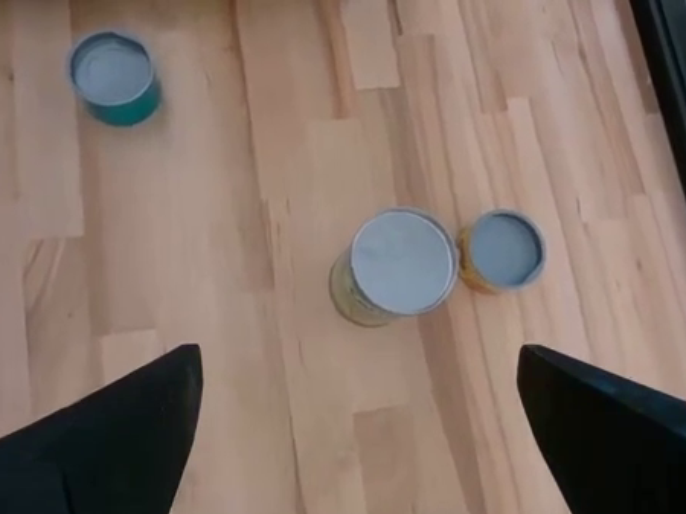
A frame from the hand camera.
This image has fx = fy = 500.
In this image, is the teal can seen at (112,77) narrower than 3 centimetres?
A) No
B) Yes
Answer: A) No
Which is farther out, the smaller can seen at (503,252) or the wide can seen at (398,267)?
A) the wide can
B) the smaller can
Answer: B) the smaller can
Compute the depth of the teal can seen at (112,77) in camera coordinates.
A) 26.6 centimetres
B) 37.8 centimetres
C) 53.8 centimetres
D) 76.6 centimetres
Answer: B) 37.8 centimetres
